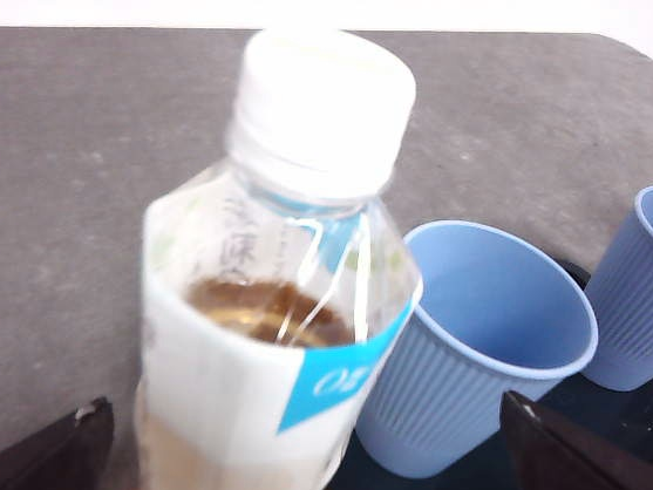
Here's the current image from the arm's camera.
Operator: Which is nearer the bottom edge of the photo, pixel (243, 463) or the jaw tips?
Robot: pixel (243, 463)
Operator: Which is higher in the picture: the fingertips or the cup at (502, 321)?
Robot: the cup at (502, 321)
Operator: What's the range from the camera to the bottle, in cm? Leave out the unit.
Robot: 9.9
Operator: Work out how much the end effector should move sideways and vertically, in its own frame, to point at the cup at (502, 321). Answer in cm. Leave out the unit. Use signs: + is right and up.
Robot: [9.1, -3.5]
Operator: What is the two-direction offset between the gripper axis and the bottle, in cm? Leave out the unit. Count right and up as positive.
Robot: [-0.6, 3.5]
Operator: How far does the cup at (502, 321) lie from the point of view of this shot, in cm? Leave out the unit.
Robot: 25.3
